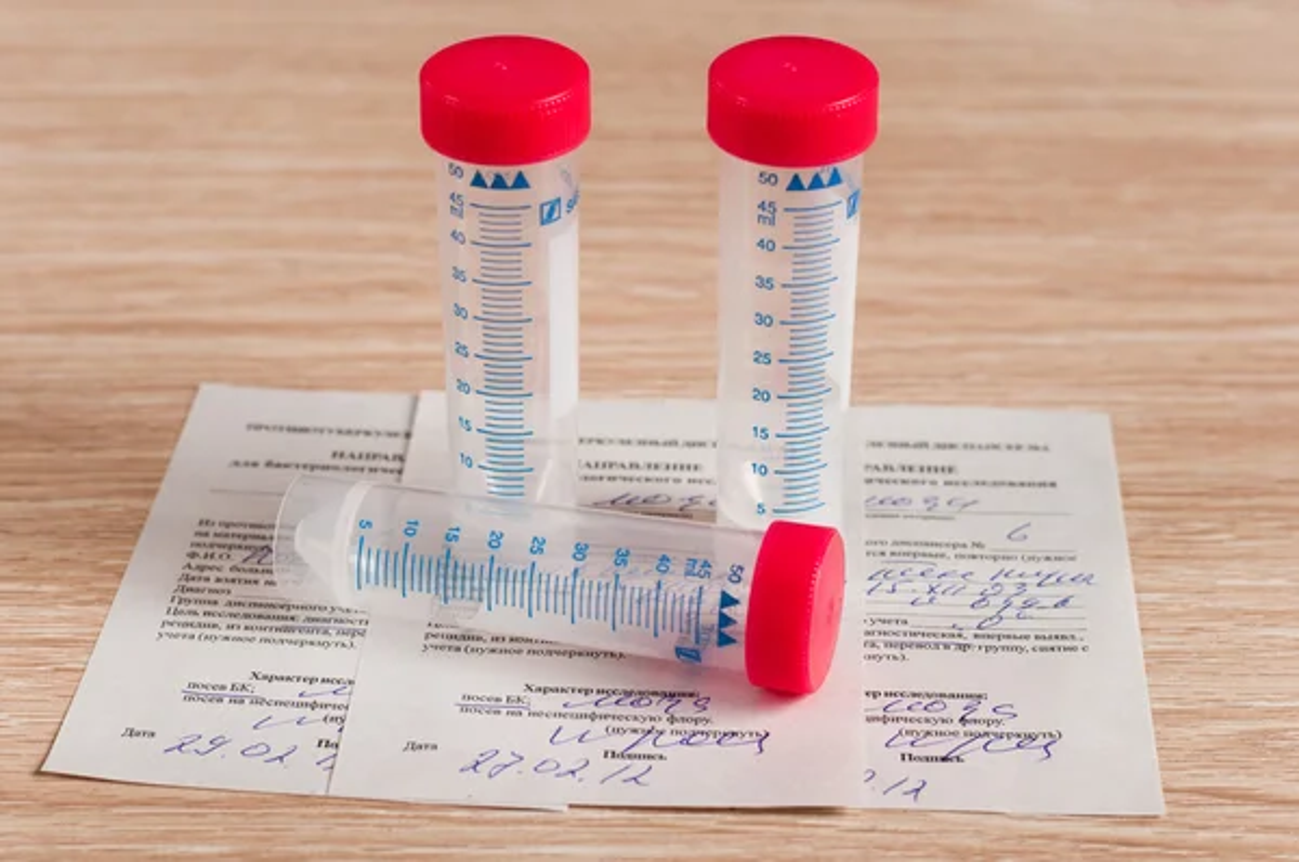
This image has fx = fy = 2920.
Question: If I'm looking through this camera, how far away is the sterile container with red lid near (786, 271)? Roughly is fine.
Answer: Roughly 592 millimeters from the viewpoint.

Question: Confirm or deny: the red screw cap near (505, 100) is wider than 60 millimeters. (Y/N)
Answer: N

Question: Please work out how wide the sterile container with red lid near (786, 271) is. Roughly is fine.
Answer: Approximately 27 millimeters.

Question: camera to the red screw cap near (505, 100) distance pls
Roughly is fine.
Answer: Its depth is about 572 millimeters.

